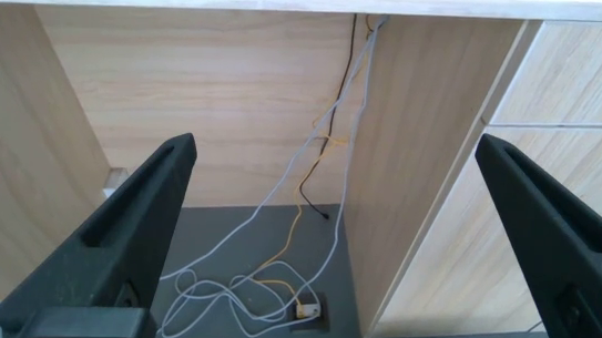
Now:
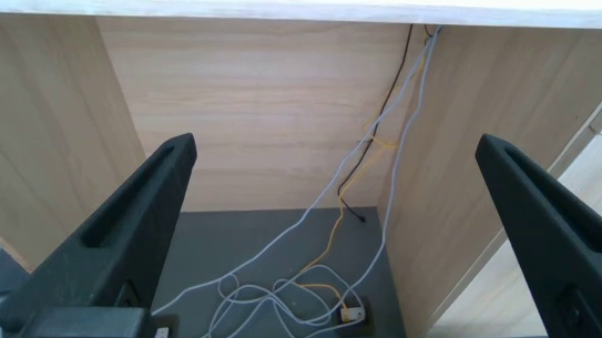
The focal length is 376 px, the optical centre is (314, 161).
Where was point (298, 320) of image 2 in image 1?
[252, 316]
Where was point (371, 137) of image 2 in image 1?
[326, 134]
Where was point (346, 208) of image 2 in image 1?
[308, 206]
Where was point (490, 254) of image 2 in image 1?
[415, 249]
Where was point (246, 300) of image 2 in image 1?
[202, 296]
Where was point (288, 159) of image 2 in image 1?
[247, 155]
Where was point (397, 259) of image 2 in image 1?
[354, 256]
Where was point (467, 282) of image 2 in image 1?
[400, 276]
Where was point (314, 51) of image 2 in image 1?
[260, 46]
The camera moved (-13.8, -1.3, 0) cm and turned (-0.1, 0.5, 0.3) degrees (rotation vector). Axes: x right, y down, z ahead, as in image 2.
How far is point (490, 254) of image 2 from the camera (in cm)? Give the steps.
Match in image 1: (415, 249)
Lens distortion: small
Corrected for the turn = (415, 249) rotated by (0.1, -0.5, -0.3) degrees = (412, 248)
Disparity in x = 412 - 490 = -78 px
Pixels from centre = 412 - 314 = 98 px
Depth = (focal length × move right - pixels from centre × move ahead) / disparity = (376 × (-13.8) - 98 × 0) / (-78) = (-5188.8 - 0) / (-78) = -5188.8 / (-78) = 66.5 cm
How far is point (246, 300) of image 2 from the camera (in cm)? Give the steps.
Match in image 1: (202, 296)
Lens distortion: small
Corrected for the turn = (202, 296) rotated by (0.1, -0.5, -0.3) degrees = (199, 296)
Disparity in x = 199 - 246 = -47 px
Pixels from centre = 199 - 314 = -115 px
Depth = (focal length × move right - pixels from centre × move ahead) / disparity = (376 × (-13.8) - (-115) × 0) / (-47) = (-5188.8 - 0) / (-47) = -5188.8 / (-47) = 110.4 cm
